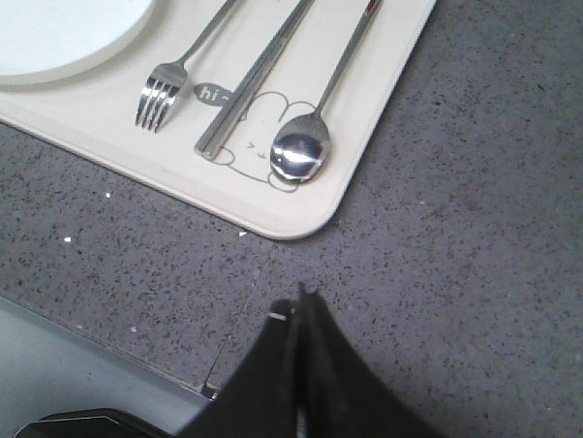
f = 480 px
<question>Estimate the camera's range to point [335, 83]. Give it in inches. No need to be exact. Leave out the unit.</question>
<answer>13</answer>
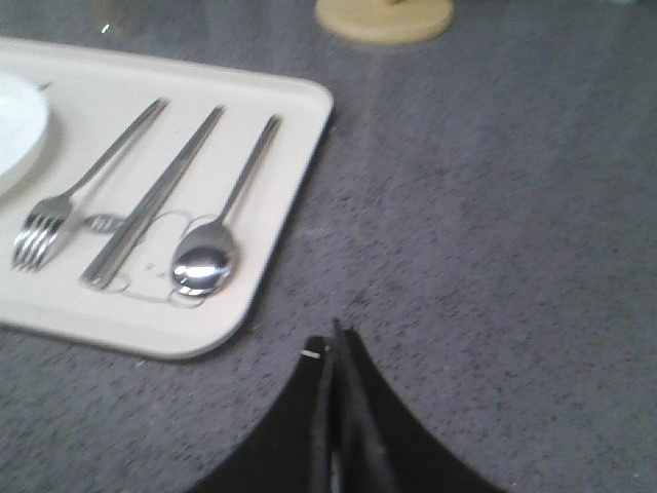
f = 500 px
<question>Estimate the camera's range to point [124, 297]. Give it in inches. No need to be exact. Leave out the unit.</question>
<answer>11</answer>
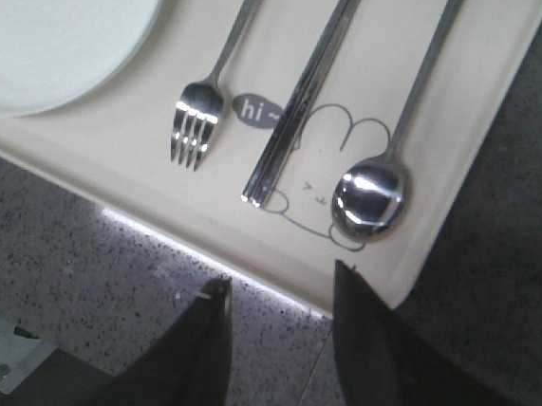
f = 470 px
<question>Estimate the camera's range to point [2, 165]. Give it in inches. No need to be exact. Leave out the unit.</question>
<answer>11</answer>
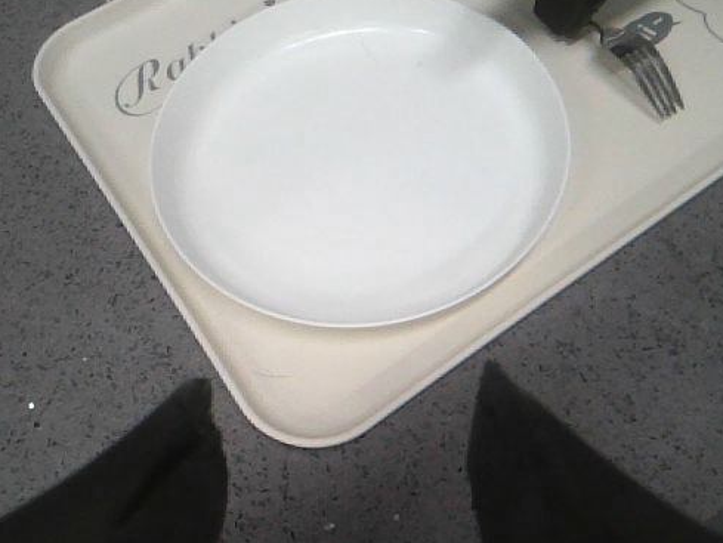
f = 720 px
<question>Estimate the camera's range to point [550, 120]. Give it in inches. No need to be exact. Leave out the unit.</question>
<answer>13</answer>
